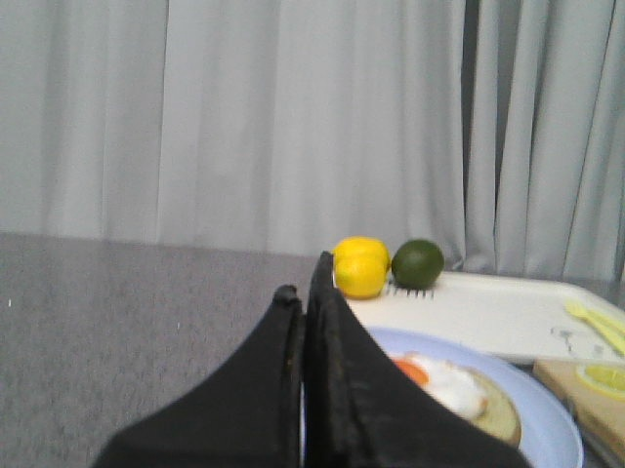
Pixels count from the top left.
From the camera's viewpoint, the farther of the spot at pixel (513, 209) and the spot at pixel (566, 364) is the spot at pixel (513, 209).
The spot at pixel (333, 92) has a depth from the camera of 773 mm.
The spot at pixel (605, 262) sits 853 mm from the camera.
